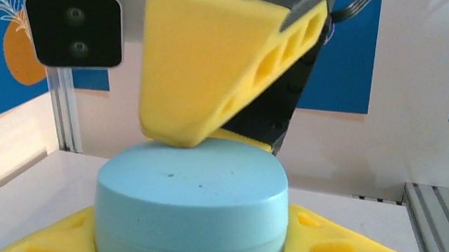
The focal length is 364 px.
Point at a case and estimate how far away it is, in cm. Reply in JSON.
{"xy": [187, 214], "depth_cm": 6.0}
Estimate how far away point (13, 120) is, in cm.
73.9
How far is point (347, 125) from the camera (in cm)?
65.9
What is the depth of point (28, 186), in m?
0.684
